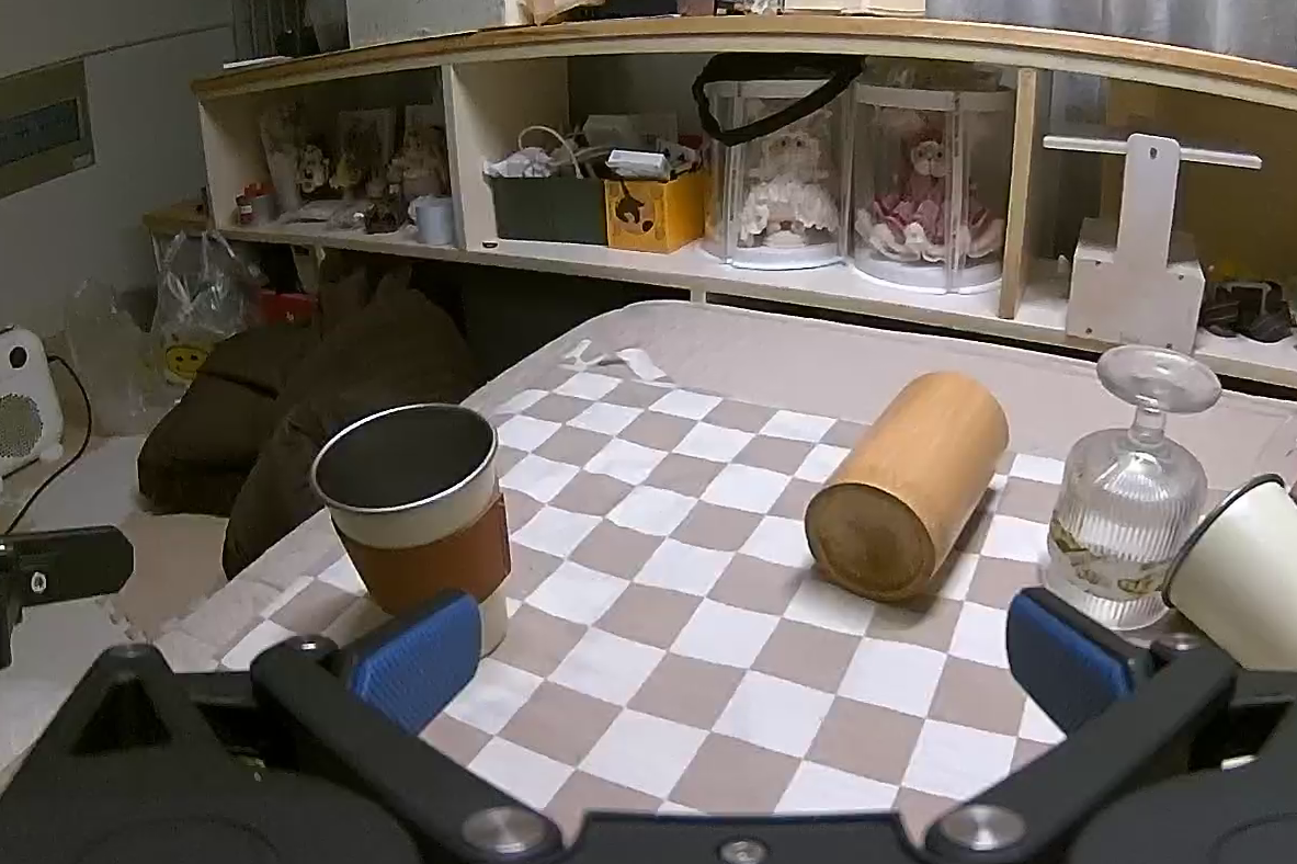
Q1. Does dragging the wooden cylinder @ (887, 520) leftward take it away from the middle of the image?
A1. No

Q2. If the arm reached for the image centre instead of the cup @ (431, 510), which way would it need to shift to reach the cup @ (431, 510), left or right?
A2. Left

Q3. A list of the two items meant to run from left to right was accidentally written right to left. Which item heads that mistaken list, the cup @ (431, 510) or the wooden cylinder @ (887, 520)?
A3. The wooden cylinder

